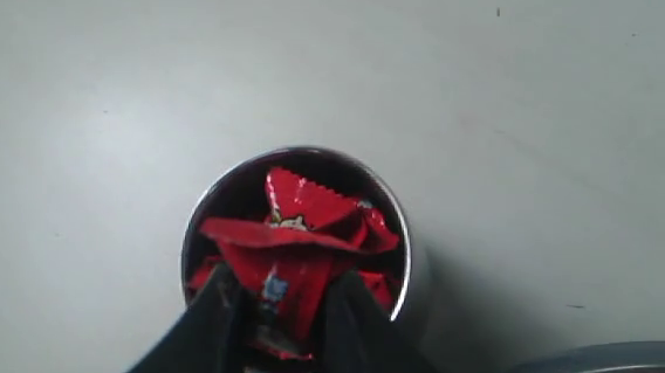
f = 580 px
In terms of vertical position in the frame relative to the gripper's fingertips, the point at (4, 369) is further down.
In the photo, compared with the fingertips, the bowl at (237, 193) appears higher.
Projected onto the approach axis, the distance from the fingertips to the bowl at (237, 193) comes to 6.0 cm.
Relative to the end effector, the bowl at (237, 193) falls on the left.
